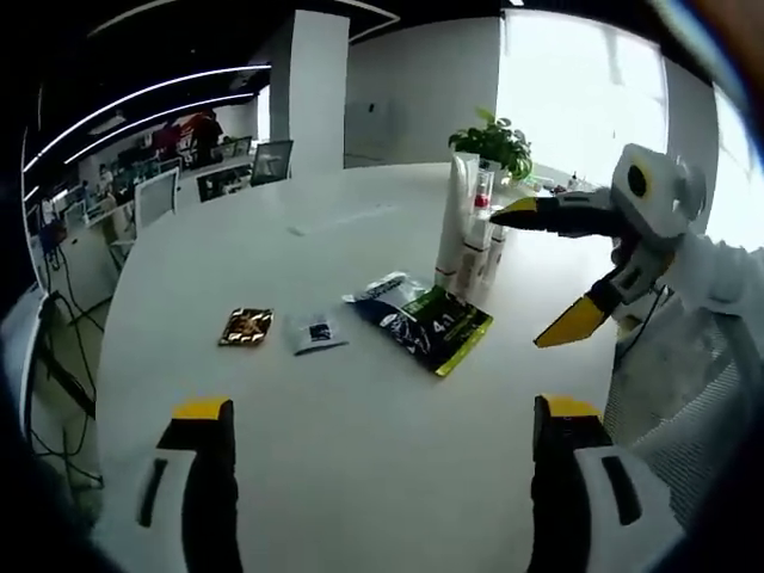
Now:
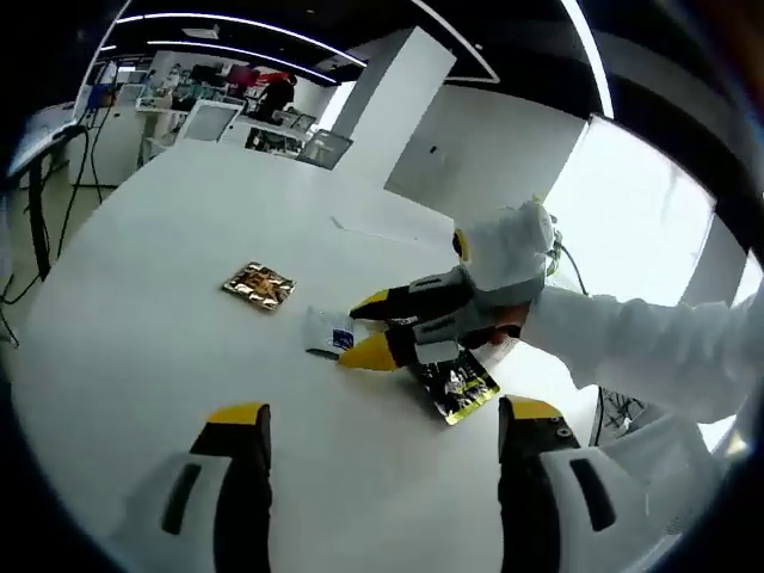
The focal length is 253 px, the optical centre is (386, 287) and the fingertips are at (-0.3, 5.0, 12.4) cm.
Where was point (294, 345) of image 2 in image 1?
[284, 360]
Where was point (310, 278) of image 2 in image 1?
[285, 297]
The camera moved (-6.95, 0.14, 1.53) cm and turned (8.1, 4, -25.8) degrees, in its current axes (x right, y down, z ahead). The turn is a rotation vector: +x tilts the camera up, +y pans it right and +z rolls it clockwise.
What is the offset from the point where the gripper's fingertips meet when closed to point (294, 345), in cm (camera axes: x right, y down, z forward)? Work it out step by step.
Same point in image 1: (284, 360)
Lens distortion: too large to triangulate
Estimated depth ~ 20.3 cm
Right of the camera ~ -8.0 cm
Down from the camera ~ 5.0 cm
Offset = (right, down, depth) - fingertips = (-8.0, 5.0, 20.3) - (-0.3, 5.0, 12.4) = (-7.7, 0.0, 7.9) cm
Would the fingertips close on that exact spot? no
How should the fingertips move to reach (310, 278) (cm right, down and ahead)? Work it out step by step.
Same point in image 1: (285, 297)
Lens distortion: too large to triangulate
Estimated depth ~ 29.3 cm
Right of the camera ~ -9.1 cm
Down from the camera ~ -1.0 cm
Offset = (right, down, depth) - fingertips = (-9.1, -1.0, 29.3) - (-0.3, 5.0, 12.4) = (-8.8, -6.0, 16.9) cm
Would the fingertips close on that exact spot? no
